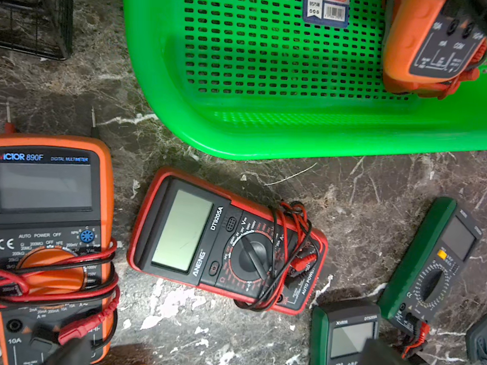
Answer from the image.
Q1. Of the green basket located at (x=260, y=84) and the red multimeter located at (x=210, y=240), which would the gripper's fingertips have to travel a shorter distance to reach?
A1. red multimeter

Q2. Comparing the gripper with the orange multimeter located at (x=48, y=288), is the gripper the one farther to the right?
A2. yes

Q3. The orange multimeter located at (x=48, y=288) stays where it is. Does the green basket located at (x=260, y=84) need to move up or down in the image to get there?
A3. down

